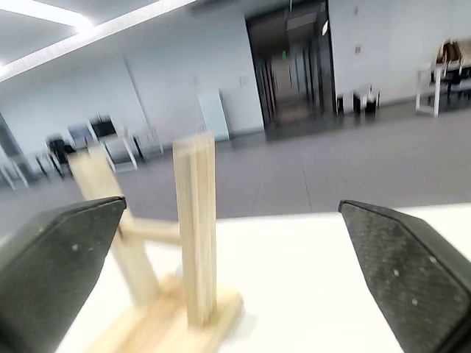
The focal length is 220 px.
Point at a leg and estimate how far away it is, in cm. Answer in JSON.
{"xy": [196, 229], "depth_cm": 21.3}
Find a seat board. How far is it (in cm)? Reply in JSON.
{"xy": [165, 326], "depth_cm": 29.0}
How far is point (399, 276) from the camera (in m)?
0.067
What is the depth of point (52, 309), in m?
0.066
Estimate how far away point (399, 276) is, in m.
0.067
